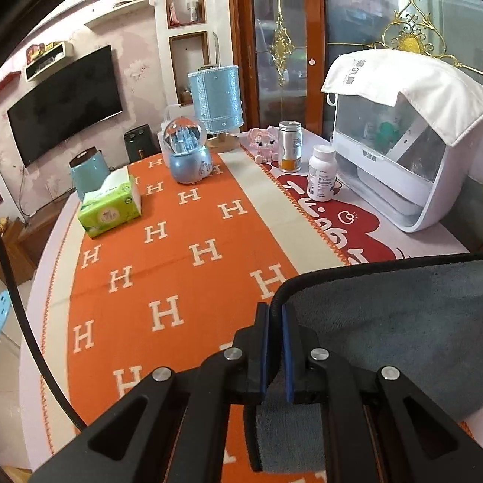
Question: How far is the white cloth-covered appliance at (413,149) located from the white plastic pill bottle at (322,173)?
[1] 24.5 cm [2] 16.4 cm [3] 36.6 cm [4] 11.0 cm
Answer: [2] 16.4 cm

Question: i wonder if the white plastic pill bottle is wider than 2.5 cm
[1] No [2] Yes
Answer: [2] Yes

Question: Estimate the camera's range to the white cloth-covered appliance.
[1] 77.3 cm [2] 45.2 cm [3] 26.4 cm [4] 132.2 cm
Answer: [3] 26.4 cm

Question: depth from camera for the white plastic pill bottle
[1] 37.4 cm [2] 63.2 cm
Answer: [1] 37.4 cm

